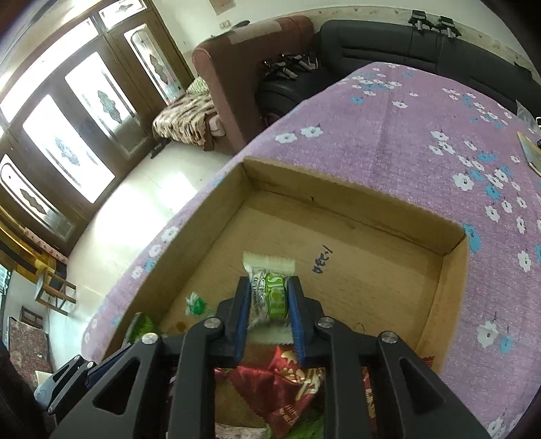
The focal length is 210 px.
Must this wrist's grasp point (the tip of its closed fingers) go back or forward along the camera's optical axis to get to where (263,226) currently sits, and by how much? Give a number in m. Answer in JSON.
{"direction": "forward", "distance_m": 0.055}

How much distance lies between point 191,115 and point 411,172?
177.6 cm

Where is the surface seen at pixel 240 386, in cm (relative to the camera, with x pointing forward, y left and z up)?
(9.1, 1.7, -8.9)

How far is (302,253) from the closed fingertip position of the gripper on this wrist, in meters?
0.043

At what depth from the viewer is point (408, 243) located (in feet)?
0.444

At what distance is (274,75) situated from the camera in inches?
37.61

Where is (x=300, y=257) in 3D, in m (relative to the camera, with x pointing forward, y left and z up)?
(0.159, -0.023, -0.022)

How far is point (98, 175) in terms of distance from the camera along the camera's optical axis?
77.98 inches

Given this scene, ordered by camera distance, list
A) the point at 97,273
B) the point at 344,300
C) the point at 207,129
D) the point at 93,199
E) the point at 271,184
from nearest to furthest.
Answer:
the point at 344,300 → the point at 271,184 → the point at 207,129 → the point at 97,273 → the point at 93,199

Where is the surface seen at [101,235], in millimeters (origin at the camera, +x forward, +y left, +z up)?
(1777, 1891, -76)

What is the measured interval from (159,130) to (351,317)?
2569 mm

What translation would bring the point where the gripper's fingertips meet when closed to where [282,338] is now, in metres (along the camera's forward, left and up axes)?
(-0.020, -0.006, -0.027)

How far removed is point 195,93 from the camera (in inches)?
73.17

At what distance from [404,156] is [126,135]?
3025 mm

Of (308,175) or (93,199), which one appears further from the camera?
(93,199)

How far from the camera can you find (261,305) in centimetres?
10.9

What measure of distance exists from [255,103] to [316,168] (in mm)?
1140

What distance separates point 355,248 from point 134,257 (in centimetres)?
171.0

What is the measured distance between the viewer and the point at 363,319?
12.1 centimetres

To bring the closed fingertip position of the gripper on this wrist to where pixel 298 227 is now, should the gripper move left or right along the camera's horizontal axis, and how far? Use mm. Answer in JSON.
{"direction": "right", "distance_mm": 22}

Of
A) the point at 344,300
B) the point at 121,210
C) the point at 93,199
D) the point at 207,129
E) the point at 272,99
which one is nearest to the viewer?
the point at 344,300

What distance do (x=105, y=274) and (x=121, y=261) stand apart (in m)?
0.259

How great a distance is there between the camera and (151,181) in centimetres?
192.6

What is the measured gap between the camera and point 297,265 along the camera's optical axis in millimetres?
156

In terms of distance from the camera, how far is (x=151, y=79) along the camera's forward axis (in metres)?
1.924

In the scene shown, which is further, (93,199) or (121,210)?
(93,199)

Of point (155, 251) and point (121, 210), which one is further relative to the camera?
point (121, 210)
